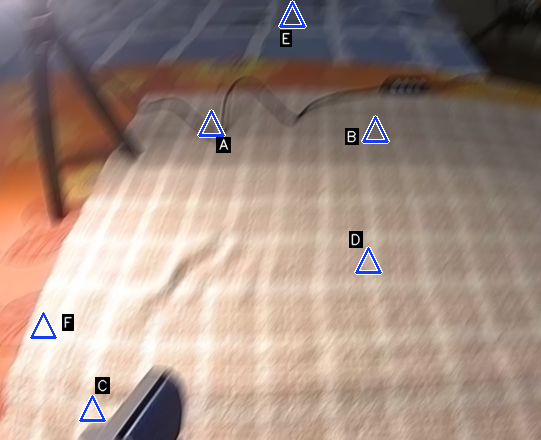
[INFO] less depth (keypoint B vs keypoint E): keypoint B
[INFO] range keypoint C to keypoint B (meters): 0.40
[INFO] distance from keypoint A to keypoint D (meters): 0.26
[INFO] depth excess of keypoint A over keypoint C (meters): 0.26
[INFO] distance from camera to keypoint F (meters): 0.33
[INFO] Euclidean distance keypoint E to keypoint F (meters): 0.87
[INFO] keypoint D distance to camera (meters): 0.36
